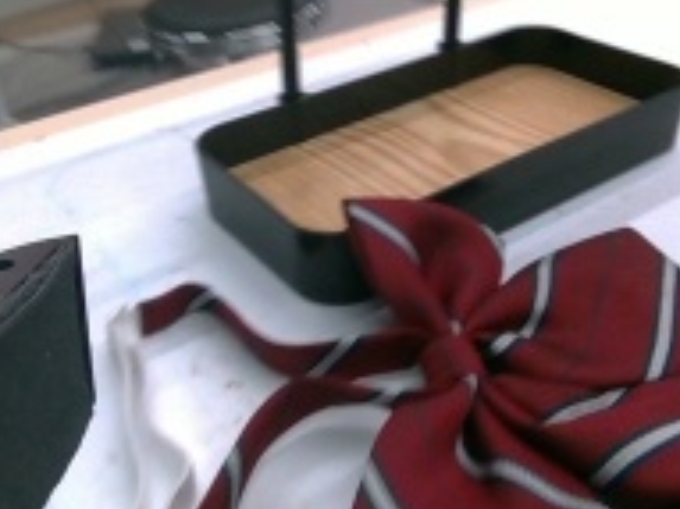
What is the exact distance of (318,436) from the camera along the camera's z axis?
216 millimetres

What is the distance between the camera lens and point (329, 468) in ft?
0.679

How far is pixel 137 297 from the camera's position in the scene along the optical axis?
27.1cm

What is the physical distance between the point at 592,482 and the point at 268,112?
0.204 meters

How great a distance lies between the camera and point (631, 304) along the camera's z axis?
0.789 ft

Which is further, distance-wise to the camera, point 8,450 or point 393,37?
point 393,37

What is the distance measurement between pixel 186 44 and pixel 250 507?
1121 millimetres

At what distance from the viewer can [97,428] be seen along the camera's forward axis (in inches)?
8.69

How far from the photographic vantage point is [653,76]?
346 mm

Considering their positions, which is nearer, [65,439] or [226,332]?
[65,439]

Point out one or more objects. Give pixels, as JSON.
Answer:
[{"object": "bow tie", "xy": [532, 393]}]

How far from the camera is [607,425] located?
18.6 centimetres

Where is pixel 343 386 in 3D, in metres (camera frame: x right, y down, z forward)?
(0.001, 0.036, 0.215)

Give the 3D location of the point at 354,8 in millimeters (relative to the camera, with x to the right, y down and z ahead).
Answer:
(45, -809, 2533)

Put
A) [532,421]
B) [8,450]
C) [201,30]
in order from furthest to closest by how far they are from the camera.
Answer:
[201,30], [532,421], [8,450]

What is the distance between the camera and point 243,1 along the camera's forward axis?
1.275 meters

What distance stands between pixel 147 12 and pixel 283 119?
1.049 m

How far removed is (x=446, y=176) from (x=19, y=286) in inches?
9.70
